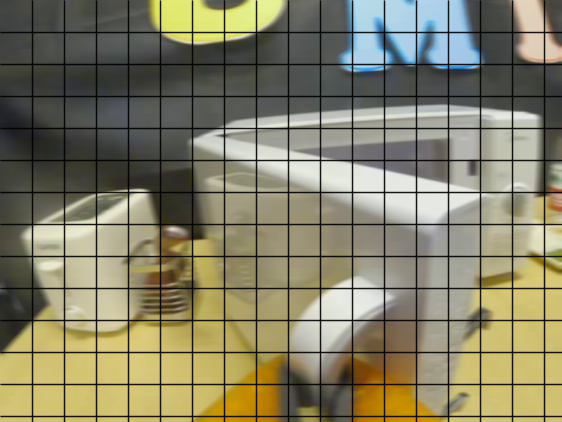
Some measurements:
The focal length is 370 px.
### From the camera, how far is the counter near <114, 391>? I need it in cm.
Around 35.6 cm

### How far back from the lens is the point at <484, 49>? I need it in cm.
Around 75.3 cm

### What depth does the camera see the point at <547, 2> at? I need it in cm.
Around 70.7 cm

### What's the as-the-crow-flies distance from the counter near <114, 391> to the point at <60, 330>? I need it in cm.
Around 19.8 cm

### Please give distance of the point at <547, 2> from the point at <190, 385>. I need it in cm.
Around 135.6 cm

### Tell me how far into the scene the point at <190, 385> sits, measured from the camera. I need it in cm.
Around 37.6 cm

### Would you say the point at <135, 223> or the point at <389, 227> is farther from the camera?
The point at <135, 223>

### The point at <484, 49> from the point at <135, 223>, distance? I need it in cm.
Around 92.9 cm

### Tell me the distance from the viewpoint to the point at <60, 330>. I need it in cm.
Around 47.8 cm

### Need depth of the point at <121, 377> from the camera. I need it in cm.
Around 38.6 cm

